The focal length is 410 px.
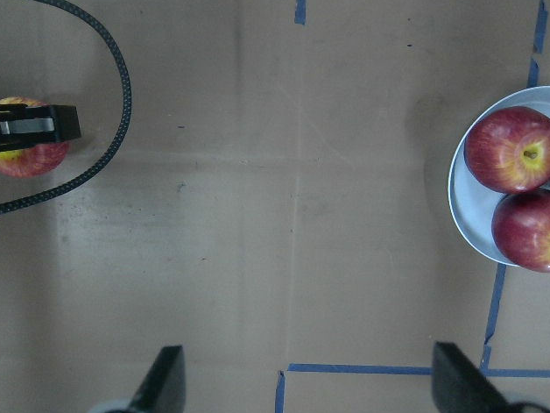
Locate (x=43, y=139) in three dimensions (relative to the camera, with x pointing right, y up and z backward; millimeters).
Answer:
(-168, 48, -294)

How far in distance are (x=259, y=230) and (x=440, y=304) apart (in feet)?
0.73

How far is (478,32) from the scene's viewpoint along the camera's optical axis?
1.297 ft

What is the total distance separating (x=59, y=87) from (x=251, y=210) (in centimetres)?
22.6

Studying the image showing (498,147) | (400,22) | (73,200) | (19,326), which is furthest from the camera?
(19,326)

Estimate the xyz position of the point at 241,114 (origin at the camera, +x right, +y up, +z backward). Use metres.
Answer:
(-0.034, 0.092, -0.409)

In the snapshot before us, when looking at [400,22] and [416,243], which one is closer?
[400,22]

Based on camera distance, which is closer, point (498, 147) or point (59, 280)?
point (498, 147)

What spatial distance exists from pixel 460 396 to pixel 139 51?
0.39 metres

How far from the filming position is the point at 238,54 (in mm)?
397

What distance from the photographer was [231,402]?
481mm

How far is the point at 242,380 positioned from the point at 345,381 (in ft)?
0.40

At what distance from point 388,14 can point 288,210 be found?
0.707 ft

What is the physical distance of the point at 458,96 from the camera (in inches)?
16.08

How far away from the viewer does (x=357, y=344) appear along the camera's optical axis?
467 millimetres

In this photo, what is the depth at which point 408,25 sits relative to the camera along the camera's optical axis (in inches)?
15.48

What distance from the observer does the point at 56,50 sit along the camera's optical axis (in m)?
0.39

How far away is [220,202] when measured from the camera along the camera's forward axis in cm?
42.9

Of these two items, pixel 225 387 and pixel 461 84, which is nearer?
pixel 461 84

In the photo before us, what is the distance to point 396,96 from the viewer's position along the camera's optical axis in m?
0.41

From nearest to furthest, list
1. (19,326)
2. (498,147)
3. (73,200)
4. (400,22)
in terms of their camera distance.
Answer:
(498,147)
(400,22)
(73,200)
(19,326)

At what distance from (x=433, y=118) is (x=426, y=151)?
0.108 ft

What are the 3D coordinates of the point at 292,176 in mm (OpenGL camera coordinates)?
(19, 31, -424)
